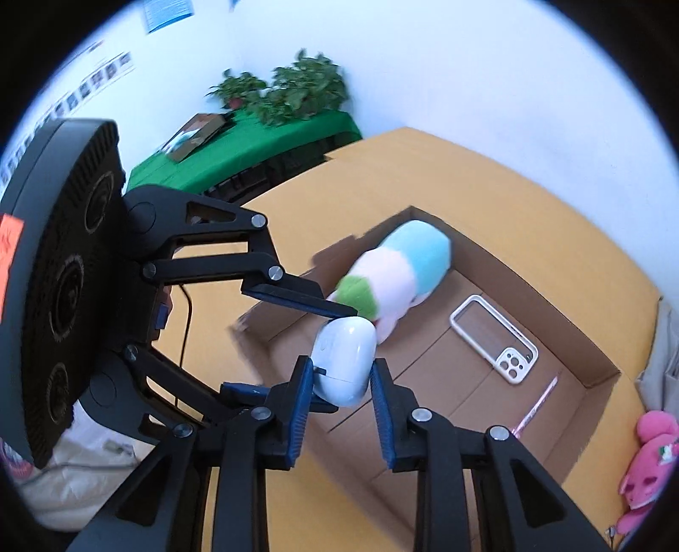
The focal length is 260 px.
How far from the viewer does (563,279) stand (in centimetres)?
38.1

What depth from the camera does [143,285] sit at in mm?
100

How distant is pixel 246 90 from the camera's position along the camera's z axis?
55.34 inches

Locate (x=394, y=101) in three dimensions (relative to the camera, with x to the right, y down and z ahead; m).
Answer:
(0.205, -0.752, 0.800)

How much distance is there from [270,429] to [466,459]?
6.5cm

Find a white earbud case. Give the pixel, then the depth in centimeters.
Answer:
[345, 361], 11.9 centimeters

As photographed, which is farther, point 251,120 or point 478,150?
point 251,120

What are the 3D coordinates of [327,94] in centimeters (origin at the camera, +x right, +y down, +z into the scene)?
(-6.5, -86.8, 89.2)

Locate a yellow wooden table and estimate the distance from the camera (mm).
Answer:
(530, 190), 546 mm

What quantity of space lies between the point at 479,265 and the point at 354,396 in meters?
0.332

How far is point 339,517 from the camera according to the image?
0.786 ft

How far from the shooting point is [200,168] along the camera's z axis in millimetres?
907

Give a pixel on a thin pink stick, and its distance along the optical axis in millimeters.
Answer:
(537,406), 268 millimeters

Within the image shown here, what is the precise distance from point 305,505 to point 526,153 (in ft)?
3.083

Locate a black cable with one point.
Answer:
[188,322]

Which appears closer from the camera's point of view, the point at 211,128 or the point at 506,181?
the point at 506,181

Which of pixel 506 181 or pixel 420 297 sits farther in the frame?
pixel 506 181

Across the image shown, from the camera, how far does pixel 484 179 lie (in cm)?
58.6

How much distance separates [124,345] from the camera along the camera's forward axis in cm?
9.0

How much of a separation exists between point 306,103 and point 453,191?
0.815 metres

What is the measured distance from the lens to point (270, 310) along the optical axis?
1.182ft

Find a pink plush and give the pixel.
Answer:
(644, 463)

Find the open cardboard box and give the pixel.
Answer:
[594,373]
